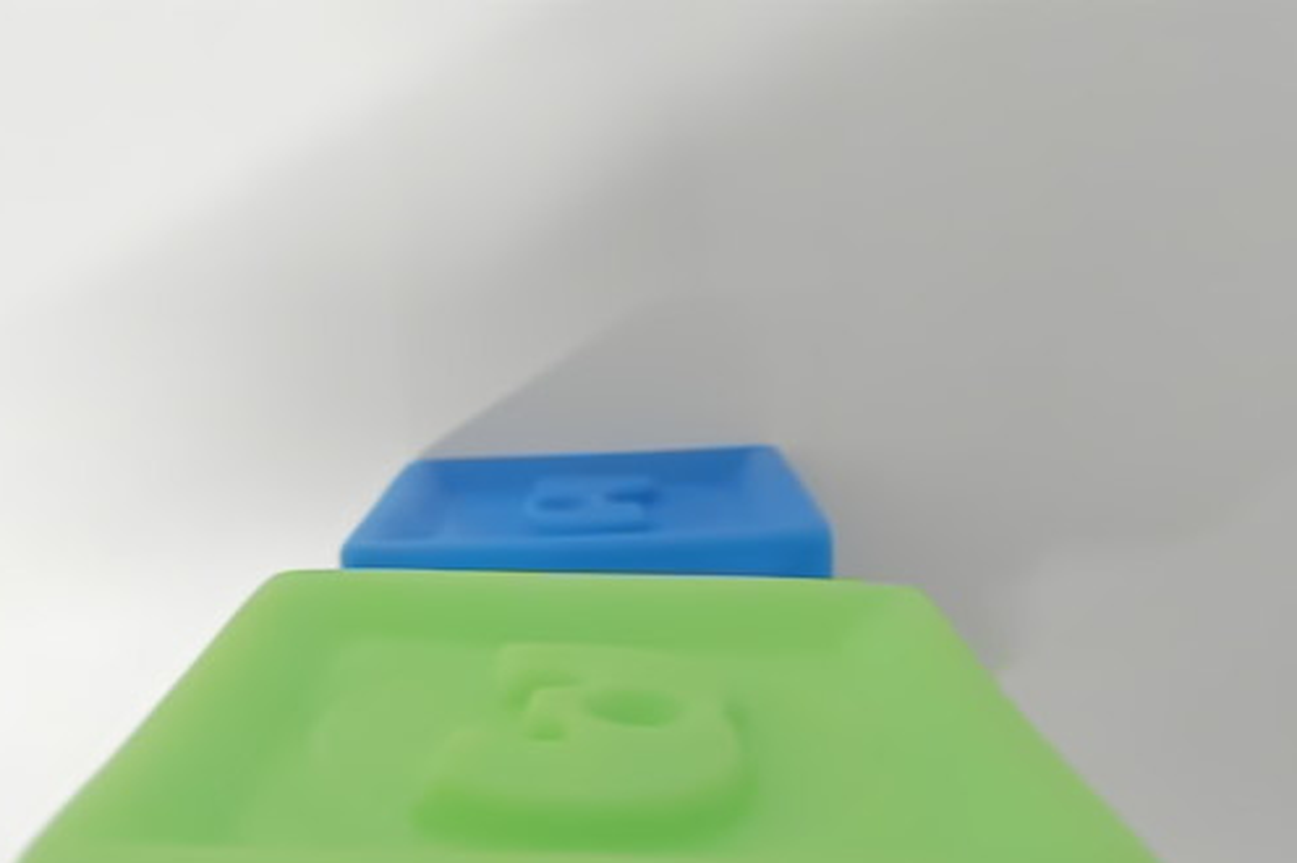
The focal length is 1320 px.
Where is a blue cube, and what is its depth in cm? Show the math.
Pixel: (670, 511)
Opposite edges: (378, 502), (820, 512)
Size in pixels = √((820 - 378)² + (512 - 502)²) = 442 px
True size ≈ 5.5 cm
Distance = focal length × true size / size in pixels = 1320 × 5.5 / 442 = 16.4 cm
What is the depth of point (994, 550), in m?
0.194
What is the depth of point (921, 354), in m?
0.186
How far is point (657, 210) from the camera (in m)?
0.181
